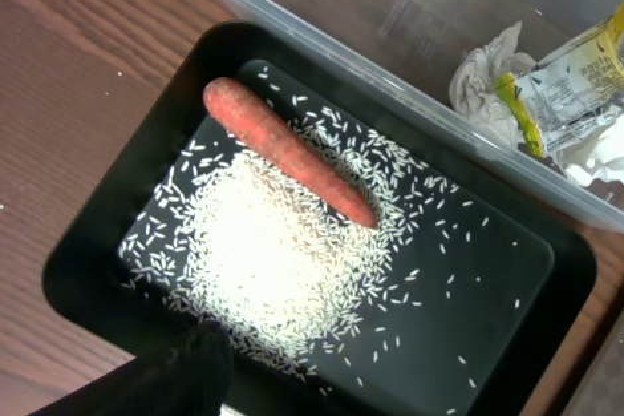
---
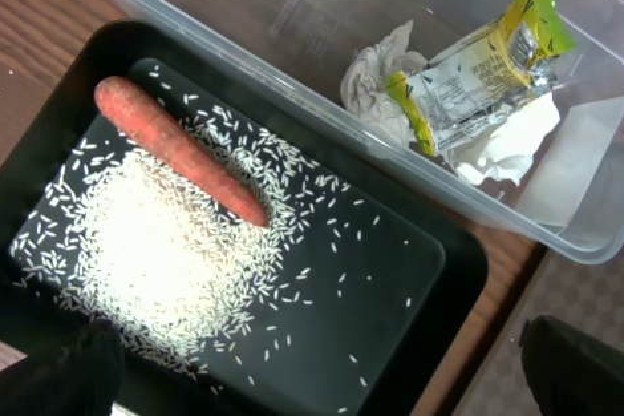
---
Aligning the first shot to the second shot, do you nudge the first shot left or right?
left
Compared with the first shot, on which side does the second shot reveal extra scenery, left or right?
right
